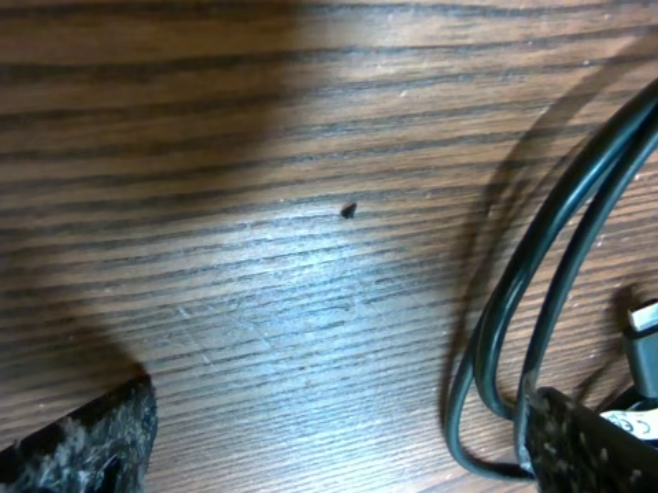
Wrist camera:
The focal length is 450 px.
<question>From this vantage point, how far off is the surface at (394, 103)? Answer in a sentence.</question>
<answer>In this image, the depth of the surface at (394, 103) is roughly 7.3 cm.</answer>
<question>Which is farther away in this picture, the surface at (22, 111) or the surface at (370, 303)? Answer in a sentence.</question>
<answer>Of the surface at (22, 111) and the surface at (370, 303), the one sitting further away is the surface at (370, 303).</answer>
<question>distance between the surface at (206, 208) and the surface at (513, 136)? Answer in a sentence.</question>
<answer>The surface at (206, 208) and the surface at (513, 136) are 5.7 cm apart.</answer>
